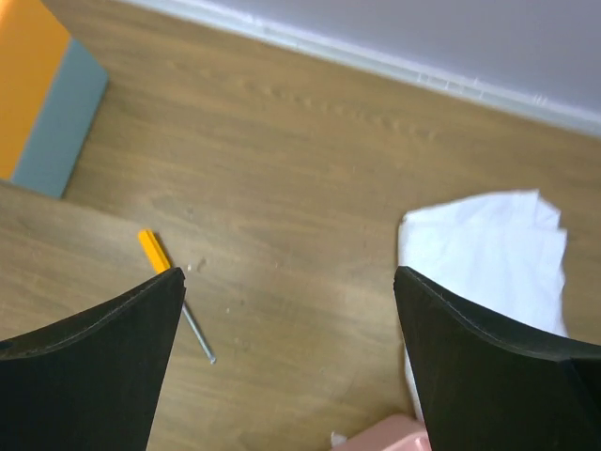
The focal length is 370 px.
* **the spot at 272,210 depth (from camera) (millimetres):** 424
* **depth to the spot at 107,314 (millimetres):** 97
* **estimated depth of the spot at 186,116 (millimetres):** 446
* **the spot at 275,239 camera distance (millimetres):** 418
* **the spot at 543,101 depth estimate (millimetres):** 444
